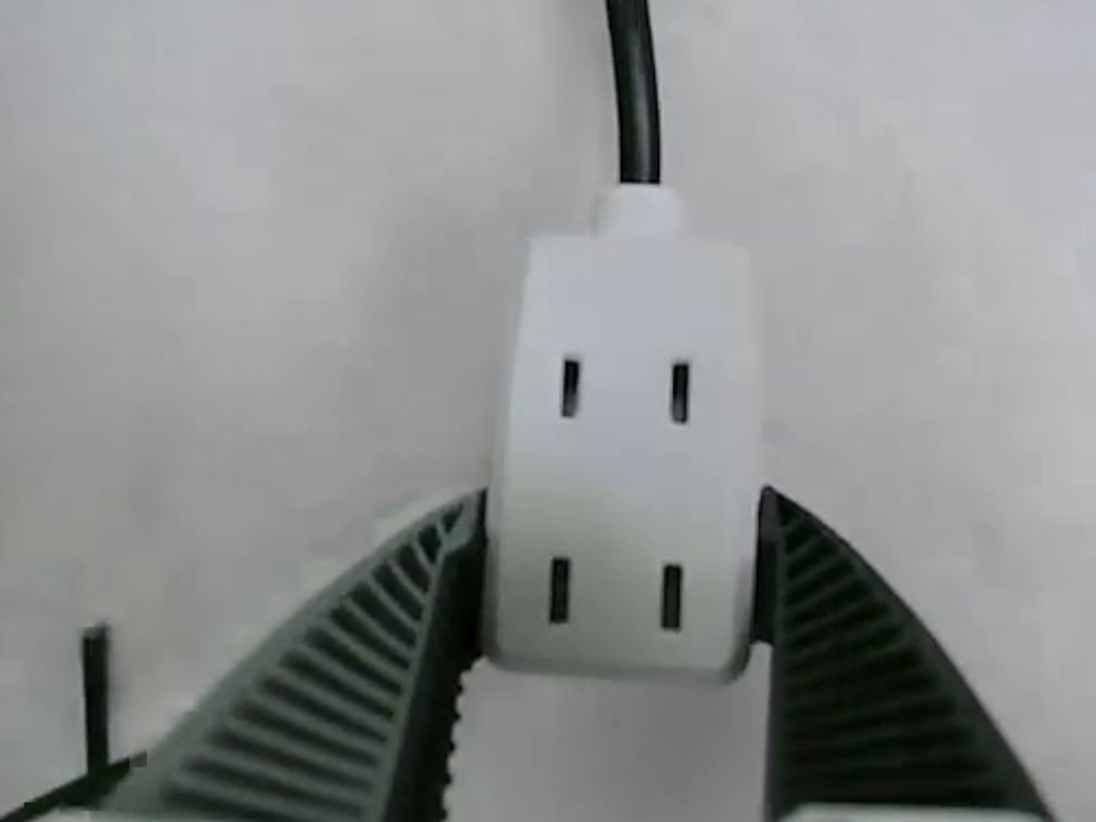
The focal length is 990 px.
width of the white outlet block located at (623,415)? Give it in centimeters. ~3.0 cm
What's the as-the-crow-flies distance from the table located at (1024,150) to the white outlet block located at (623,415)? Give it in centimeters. ~7.0 cm
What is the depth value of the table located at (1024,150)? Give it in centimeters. ~13.7 cm
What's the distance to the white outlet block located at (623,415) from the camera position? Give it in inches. ~4.5 in
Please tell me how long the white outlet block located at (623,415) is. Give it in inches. ~2.3 in
